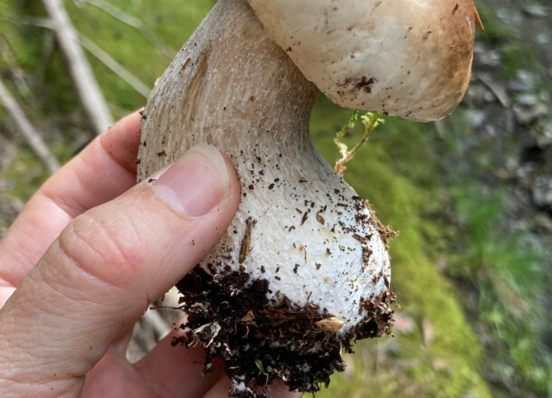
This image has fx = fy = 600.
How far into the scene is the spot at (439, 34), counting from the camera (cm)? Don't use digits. thirteen centimetres
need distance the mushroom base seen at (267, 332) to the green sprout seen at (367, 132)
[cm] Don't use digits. seven centimetres
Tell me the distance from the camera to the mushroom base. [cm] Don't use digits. fifteen centimetres
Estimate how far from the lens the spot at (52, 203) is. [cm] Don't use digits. twenty-one centimetres
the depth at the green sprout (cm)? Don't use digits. eighteen centimetres
